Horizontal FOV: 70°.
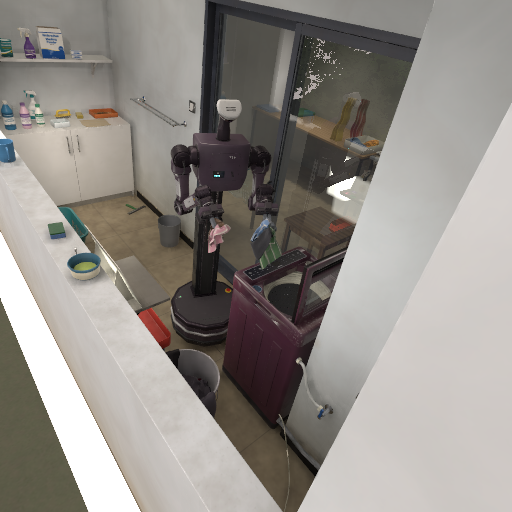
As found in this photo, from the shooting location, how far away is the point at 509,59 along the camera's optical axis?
87.1 centimetres

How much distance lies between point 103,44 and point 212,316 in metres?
3.045

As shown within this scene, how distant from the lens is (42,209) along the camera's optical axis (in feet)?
6.224

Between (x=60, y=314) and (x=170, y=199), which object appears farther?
(x=170, y=199)

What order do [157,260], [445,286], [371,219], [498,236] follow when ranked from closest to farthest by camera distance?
[498,236] → [445,286] → [371,219] → [157,260]

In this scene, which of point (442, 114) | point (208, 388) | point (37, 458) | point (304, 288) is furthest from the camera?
point (37, 458)

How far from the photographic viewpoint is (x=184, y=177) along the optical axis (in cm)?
195.6

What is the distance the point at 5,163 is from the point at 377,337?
2343 mm

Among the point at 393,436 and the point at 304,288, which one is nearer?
the point at 393,436

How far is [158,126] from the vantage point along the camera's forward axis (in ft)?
11.353

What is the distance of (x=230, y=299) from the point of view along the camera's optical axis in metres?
2.770

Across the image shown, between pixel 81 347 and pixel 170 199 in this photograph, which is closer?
pixel 81 347

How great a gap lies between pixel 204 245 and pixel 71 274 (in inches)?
41.19

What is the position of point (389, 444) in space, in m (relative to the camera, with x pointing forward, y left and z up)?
(0.361, -0.132, -0.186)

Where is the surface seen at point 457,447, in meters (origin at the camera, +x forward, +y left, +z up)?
(0.302, -0.166, -0.158)

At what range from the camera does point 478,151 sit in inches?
38.50

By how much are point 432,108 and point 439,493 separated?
1002 mm

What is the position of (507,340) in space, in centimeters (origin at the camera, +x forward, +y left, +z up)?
(24.6, -17.0, -5.7)

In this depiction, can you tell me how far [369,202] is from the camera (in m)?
1.281

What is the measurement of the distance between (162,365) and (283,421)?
4.316 feet

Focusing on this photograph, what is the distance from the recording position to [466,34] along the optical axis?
921mm

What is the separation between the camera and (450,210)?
1079 millimetres

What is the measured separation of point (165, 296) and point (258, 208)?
2.226ft
